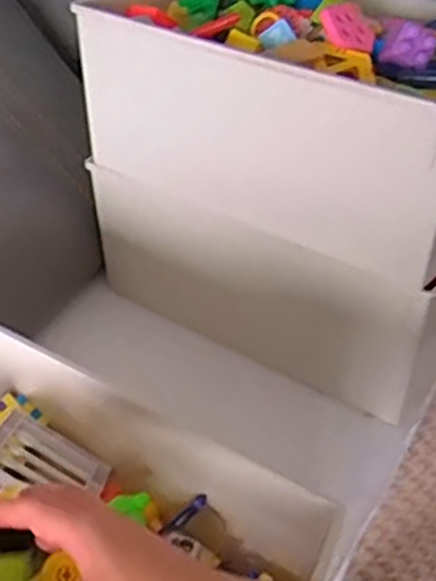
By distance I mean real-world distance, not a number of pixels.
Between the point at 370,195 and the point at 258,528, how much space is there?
0.903 ft

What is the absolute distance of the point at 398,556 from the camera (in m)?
0.740

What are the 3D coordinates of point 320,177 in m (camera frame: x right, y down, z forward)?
(0.089, -0.099, 0.675)

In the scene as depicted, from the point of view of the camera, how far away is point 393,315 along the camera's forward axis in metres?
0.727

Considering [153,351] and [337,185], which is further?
[153,351]

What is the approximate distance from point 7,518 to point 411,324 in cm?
40.6

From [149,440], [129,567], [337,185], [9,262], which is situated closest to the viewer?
[129,567]

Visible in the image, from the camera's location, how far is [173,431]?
0.587 meters

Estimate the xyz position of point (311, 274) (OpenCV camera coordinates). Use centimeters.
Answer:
(8.9, -1.6, 75.2)

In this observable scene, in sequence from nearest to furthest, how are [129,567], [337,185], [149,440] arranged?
[129,567] → [149,440] → [337,185]

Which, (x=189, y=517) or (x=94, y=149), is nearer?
(x=189, y=517)

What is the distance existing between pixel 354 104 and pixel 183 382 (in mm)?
356

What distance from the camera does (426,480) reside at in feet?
2.587

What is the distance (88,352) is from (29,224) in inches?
6.05

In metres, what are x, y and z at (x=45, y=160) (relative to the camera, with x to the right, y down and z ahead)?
(-0.199, -0.150, 0.885)

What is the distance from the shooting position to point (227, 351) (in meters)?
0.873

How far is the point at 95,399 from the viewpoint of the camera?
1.986 feet

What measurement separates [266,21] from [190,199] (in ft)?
0.624

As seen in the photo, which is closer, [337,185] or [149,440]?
[149,440]

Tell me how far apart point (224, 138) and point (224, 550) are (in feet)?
1.131

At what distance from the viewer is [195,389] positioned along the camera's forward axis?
0.824 metres

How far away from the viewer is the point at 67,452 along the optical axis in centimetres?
63.8

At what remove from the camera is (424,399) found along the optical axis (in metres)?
0.825
